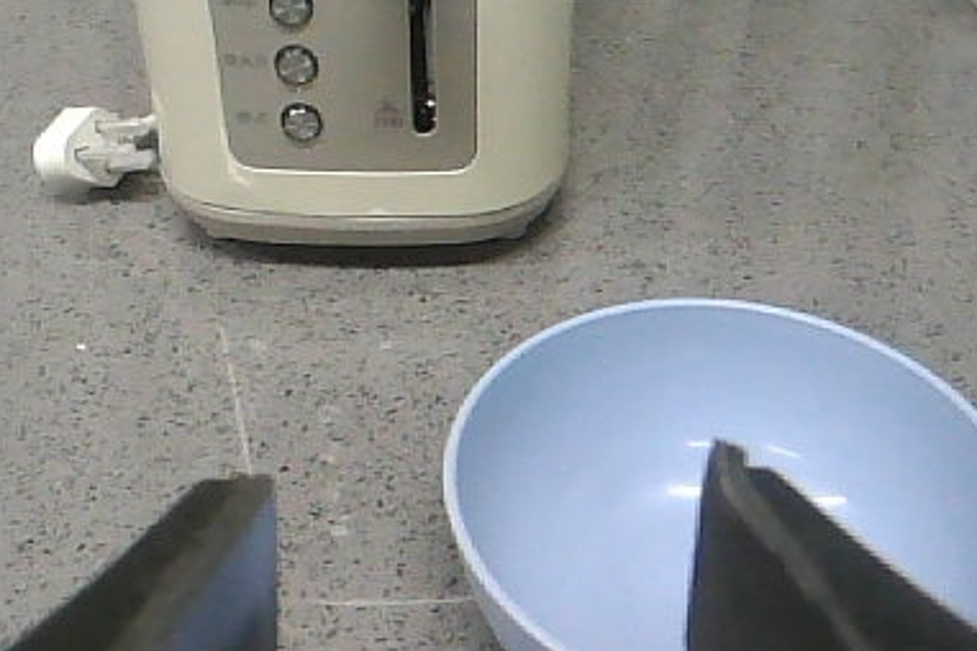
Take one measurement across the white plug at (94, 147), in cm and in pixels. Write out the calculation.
True size ~ 3.0 cm
Edges: (91, 109), (98, 185)
Size in the image = sqrt((98 - 91)**2 + (185 - 109)**2) = 76 px
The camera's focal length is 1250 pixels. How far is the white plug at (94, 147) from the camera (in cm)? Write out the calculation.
Distance = focal length * true size / size in the image = 1250 * 3.0 / 76 = 49.3 cm
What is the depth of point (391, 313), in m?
0.43
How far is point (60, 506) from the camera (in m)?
0.36
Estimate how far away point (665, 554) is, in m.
0.34
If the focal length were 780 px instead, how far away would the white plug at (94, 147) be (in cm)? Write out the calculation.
Distance = focal length * true size / size in the image = 780 * 3.0 / 76 = 30.8 cm
